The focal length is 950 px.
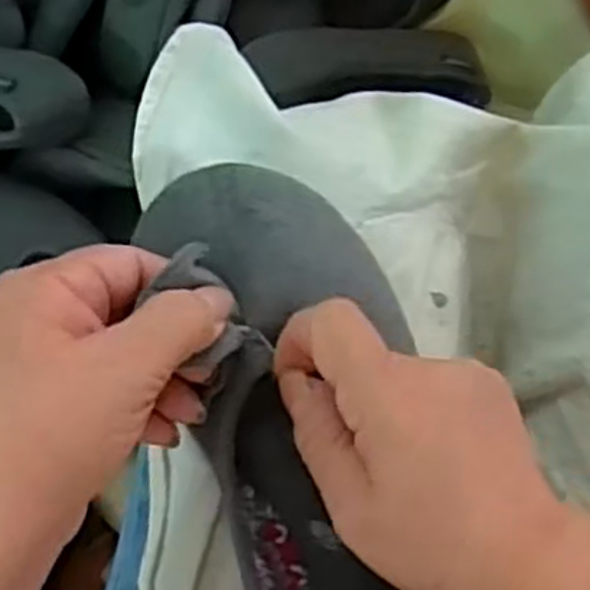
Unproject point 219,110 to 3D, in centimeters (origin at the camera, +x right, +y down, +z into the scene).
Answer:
(-3.2, -8.0, 41.6)

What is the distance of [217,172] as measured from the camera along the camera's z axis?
0.37 m

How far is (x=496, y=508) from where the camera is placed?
306 mm

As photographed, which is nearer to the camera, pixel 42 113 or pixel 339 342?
pixel 339 342

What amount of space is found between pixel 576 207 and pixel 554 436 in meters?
0.11

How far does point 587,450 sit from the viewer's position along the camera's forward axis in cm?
40.9

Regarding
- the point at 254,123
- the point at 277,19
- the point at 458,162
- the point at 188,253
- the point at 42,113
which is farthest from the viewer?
the point at 277,19

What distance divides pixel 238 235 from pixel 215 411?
0.07 meters

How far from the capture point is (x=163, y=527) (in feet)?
1.37

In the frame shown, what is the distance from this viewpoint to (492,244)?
0.49 meters

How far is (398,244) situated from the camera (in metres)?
0.40

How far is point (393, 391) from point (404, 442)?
0.02 meters

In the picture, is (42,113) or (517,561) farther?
(42,113)

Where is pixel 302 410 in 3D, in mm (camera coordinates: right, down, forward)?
(3, 42, 348)

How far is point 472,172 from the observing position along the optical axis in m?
0.47

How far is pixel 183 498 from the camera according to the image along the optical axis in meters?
0.41

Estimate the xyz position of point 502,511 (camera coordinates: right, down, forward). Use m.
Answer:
(0.068, 0.070, 0.306)

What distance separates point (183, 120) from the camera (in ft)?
1.36

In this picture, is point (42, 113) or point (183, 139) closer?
point (183, 139)

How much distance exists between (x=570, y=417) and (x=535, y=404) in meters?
0.02

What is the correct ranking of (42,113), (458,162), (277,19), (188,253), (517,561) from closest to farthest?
(517,561) → (188,253) → (458,162) → (42,113) → (277,19)

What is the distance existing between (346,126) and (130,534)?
20.7 centimetres

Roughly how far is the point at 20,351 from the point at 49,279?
0.03 metres
